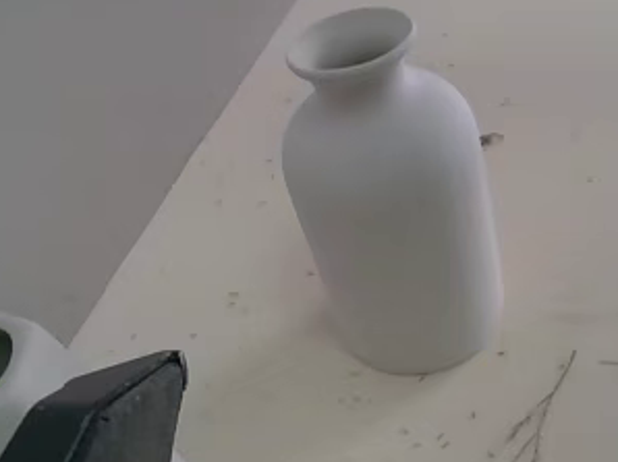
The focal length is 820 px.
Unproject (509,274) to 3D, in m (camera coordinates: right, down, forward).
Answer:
(0.093, 0.021, 0.376)

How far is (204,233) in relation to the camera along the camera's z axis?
1.547ft

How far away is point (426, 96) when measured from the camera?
28.8 cm

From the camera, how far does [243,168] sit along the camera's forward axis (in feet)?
1.683

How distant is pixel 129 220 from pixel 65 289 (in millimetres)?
61

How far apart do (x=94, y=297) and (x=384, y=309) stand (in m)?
0.194

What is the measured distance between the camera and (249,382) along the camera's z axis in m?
0.369

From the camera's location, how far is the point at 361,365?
0.358 meters

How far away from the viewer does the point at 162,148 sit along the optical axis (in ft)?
1.831

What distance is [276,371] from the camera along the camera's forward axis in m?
0.370

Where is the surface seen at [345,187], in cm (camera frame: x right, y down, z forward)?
(1.3, -1.5, 29.1)

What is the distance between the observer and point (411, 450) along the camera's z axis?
31.6 centimetres

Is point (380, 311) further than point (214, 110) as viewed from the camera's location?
No

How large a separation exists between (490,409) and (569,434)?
3.3cm

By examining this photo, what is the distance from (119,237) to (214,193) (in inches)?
2.42

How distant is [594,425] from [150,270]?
0.257 metres

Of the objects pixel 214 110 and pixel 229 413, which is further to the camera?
pixel 214 110

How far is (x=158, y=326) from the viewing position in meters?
0.418

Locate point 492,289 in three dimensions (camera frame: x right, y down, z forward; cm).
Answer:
(7.8, 2.5, 34.1)

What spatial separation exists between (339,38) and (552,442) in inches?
6.73
